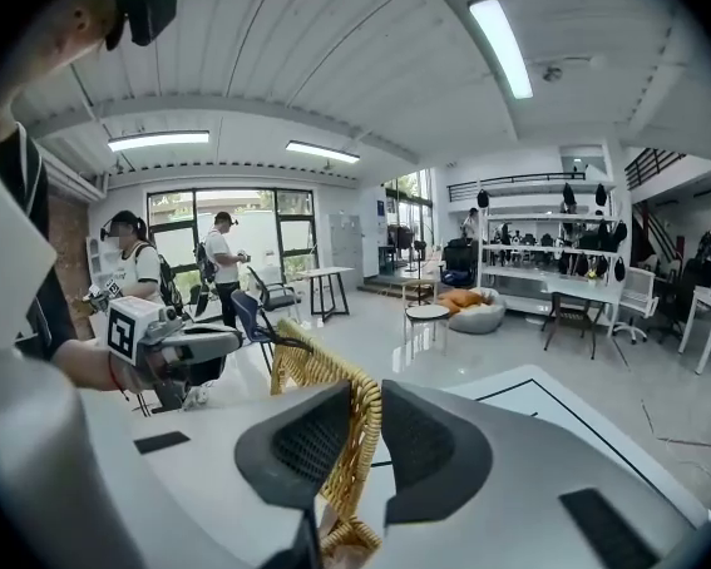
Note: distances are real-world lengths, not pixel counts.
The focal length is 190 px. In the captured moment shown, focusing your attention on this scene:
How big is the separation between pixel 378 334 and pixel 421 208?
4.769 metres

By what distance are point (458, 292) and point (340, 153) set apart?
2.688 metres

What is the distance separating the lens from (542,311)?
1.921m

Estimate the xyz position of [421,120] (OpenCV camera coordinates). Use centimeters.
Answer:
(93.9, -241.1, 217.5)

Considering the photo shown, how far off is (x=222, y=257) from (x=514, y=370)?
2.604 metres

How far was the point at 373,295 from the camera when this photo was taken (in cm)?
421.5

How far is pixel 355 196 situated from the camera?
15.961 feet

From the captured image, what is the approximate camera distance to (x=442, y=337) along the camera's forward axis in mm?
2051

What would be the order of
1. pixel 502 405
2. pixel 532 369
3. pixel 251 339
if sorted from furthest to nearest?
1. pixel 251 339
2. pixel 532 369
3. pixel 502 405

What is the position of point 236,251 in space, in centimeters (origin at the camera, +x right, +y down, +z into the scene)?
(-247.0, -69.2, 356.8)

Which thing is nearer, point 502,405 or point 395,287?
point 502,405

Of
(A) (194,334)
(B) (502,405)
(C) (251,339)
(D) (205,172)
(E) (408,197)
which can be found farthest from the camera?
(E) (408,197)

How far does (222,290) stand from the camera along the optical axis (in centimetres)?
213.0

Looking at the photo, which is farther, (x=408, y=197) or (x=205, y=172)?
(x=408, y=197)

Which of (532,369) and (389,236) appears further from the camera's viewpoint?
(389,236)

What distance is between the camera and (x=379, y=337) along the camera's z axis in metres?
2.282

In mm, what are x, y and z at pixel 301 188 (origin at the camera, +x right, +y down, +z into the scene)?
(-1278, -2250, 4117)

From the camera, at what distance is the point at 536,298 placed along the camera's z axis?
231.1cm

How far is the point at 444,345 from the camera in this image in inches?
66.95

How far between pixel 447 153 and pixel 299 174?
3.074 m

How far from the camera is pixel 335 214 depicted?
417.2cm

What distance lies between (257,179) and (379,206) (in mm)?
3313

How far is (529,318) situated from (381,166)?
13.530ft
